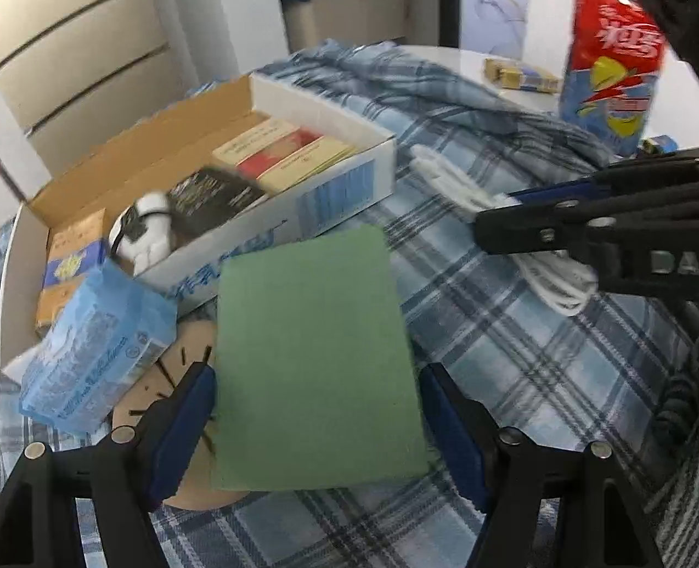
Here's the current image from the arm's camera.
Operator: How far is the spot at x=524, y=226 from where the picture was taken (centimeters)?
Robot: 11.1 cm.
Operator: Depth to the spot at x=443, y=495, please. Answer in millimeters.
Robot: The depth is 104 mm.
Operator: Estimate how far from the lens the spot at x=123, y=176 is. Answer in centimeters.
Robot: Maybe 23.3 cm.
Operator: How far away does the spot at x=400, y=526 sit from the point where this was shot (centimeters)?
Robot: Roughly 9.9 cm from the viewpoint.
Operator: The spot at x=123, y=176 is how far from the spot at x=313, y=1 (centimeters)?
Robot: approx 128.1 cm
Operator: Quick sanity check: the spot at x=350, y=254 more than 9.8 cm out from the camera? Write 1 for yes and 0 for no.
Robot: 1
